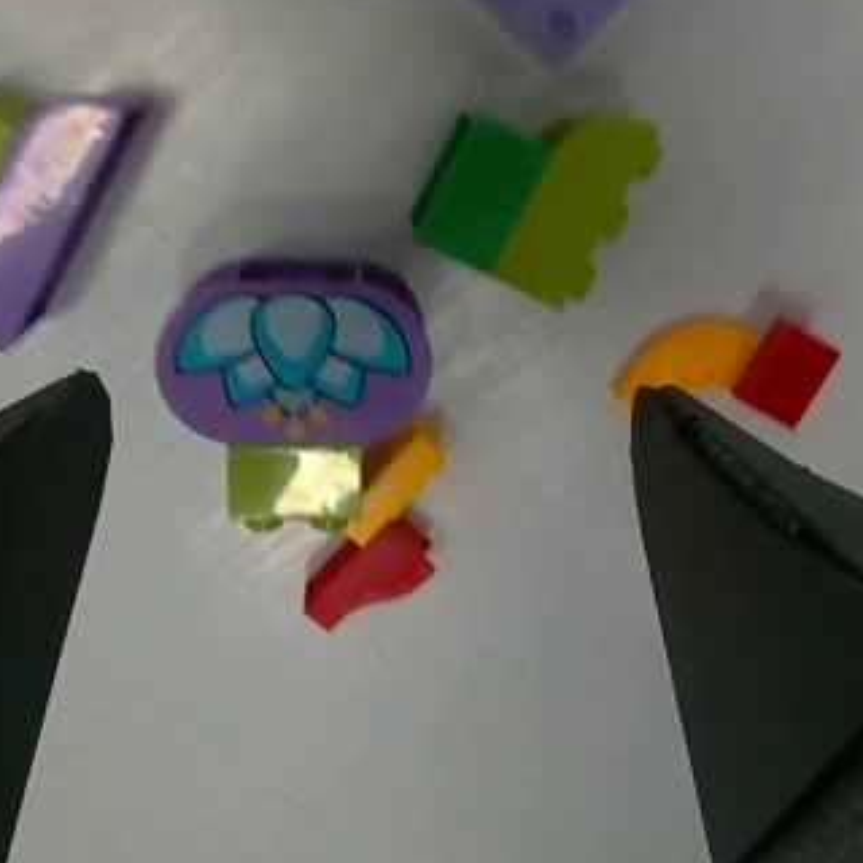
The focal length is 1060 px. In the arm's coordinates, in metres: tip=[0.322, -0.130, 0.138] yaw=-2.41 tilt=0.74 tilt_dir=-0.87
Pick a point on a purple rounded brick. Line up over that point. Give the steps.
Purple rounded brick: at (284, 351)
Going straight down, the gripper lands at: (374, 295)
Error right in the image ≈ -0.021 m
Error up in the image ≈ -0.012 m
Image right, in the arm's axes = (cos(yaw), sin(yaw)) = (cos(-2.41), sin(-2.41)) = (-0.744, -0.668)
Image up, in the arm's axes = (-sin(yaw), cos(yaw)) = (0.668, -0.744)
Move = error right * image right + error up * image up = -0.021 * (-0.744, -0.668) + (-0.012) * (0.668, -0.744) = (0.008, 0.023) m
New position = tip + move = (0.322, -0.130) + (0.008, 0.023) = (0.330, -0.107) m
Length of the move = sqrt(0.008^2 + 0.023^2) = 0.024 m
Already lined up (within 0.02 m)? 0.024 >= 0.02, so no
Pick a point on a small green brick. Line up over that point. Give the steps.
Small green brick: at (481, 187)
Going straight down, the gripper lands at: (374, 295)
Error right in the image ≈ 0.024 m
Error up in the image ≈ 0.025 m
Image right, in the arm's axes = (cos(yaw), sin(yaw)) = (cos(-2.41), sin(-2.41)) = (-0.744, -0.668)
Image up, in the arm's axes = (-sin(yaw), cos(yaw)) = (0.668, -0.744)
Move = error right * image right + error up * image up = 0.024 * (-0.744, -0.668) + 0.025 * (0.668, -0.744) = (-0.001, -0.035) m
New position = tip + move = (0.322, -0.130) + (-0.001, -0.035) = (0.321, -0.165) m
Length of the move = sqrt((-0.001)^2 + (-0.035)^2) = 0.035 m
Already lined up (within 0.02 m)? 0.035 >= 0.02, so no
